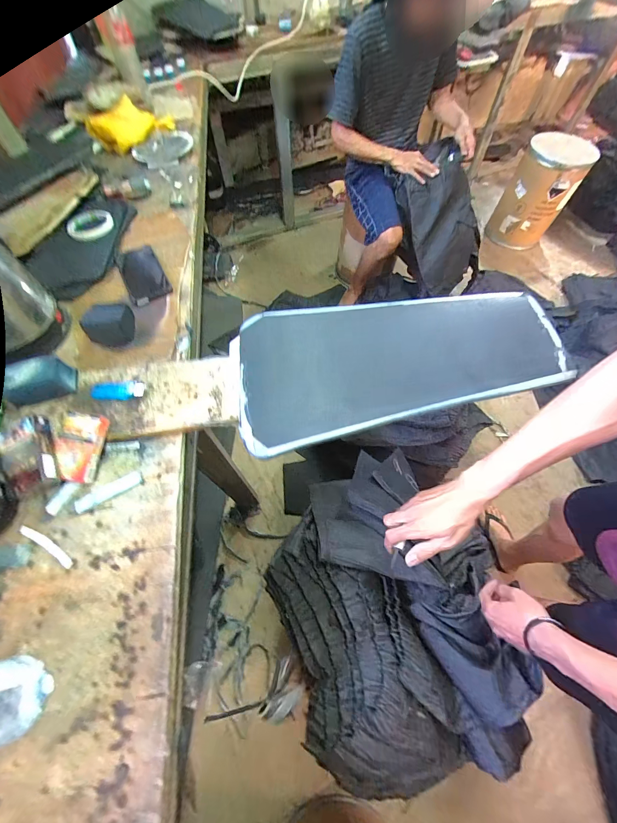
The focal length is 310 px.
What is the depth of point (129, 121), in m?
0.89
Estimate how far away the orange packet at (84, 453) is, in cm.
41.5
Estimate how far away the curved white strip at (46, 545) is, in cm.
38.0
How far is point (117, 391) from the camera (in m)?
0.46
